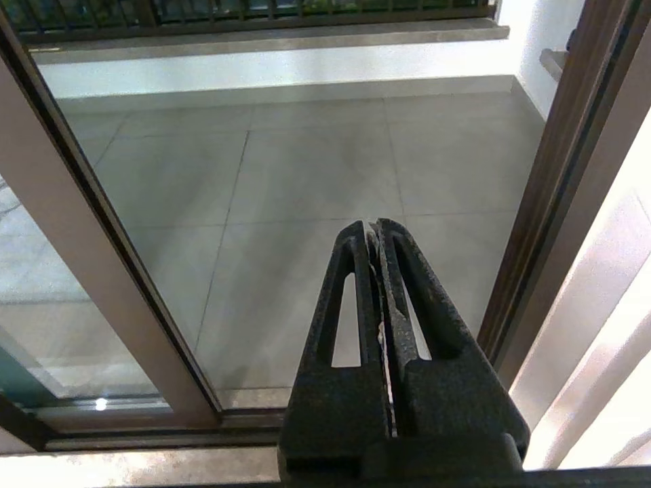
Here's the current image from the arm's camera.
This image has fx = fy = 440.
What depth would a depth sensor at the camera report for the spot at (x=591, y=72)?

13.2 in.

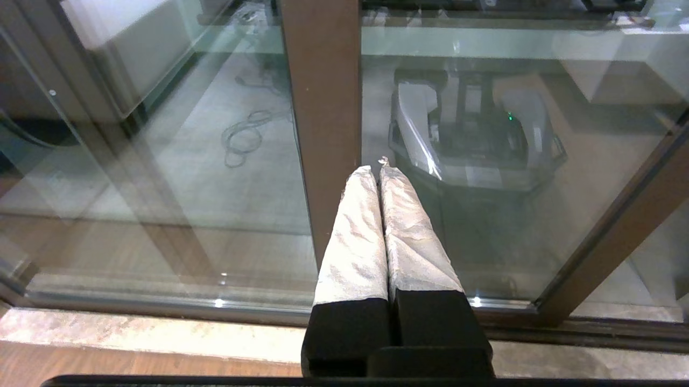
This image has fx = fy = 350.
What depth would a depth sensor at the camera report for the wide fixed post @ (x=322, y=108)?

18.4 in.

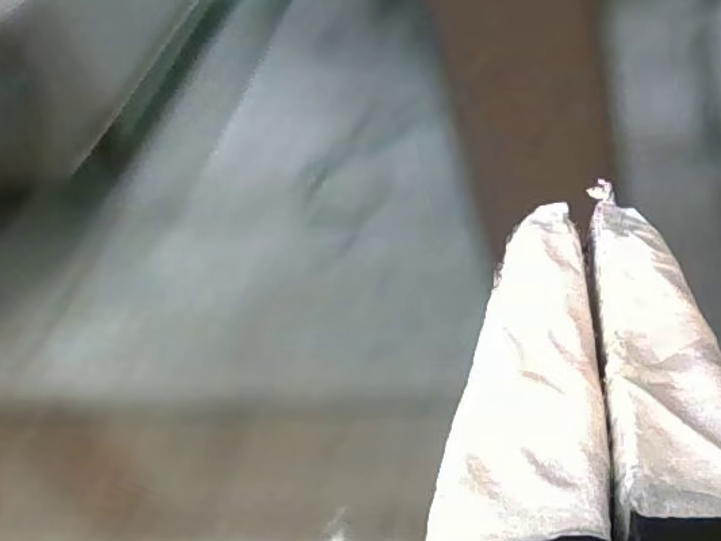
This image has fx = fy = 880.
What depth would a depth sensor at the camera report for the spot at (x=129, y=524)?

43.8 in.

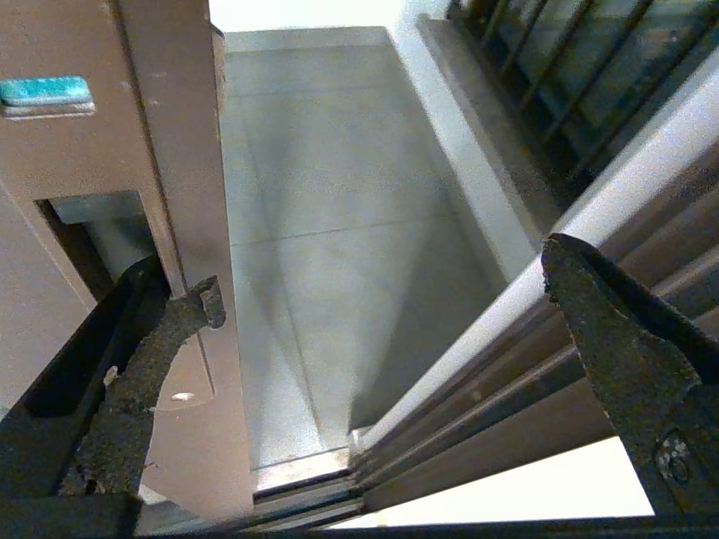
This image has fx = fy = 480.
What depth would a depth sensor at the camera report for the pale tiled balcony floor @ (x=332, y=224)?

55.4 in.

